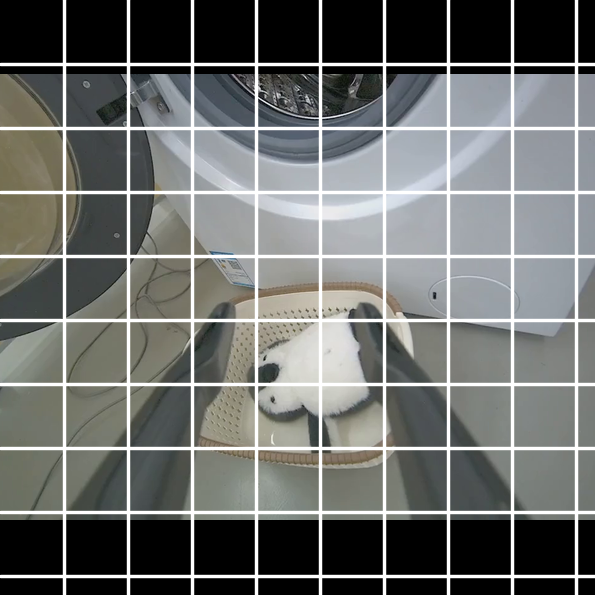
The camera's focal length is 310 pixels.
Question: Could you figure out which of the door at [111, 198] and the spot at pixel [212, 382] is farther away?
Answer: The more distant is the door at [111, 198].

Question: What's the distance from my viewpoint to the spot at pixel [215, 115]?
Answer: The camera is 383mm from the spot at pixel [215, 115].

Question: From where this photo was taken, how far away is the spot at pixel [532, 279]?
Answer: Looks like 367mm.

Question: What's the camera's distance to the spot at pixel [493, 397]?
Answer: That's 436mm.

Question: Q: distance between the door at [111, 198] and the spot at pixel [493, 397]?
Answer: Approximately 604mm.

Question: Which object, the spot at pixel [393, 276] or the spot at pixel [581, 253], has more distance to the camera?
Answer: The spot at pixel [393, 276] is the more distant one.

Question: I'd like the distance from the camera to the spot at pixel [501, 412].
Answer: The camera is 421mm from the spot at pixel [501, 412].

